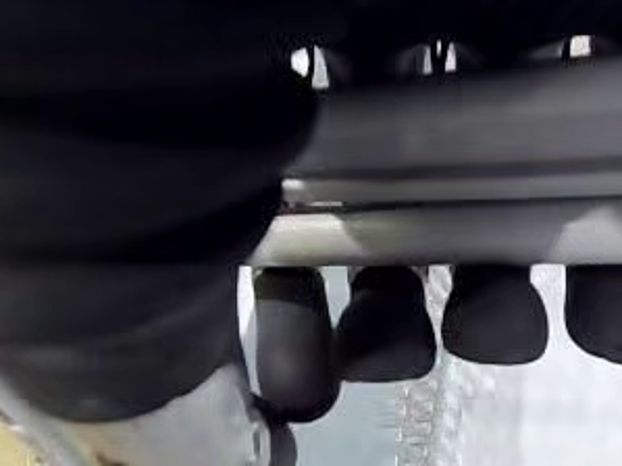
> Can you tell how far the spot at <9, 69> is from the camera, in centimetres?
4.7 centimetres.
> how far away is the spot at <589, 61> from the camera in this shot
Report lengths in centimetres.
7.8 centimetres.
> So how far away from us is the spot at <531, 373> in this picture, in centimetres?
33.9 centimetres.
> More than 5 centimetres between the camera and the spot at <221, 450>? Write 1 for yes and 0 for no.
1
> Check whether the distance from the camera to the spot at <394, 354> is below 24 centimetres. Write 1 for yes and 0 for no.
1
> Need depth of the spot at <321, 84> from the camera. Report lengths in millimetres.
102 millimetres.
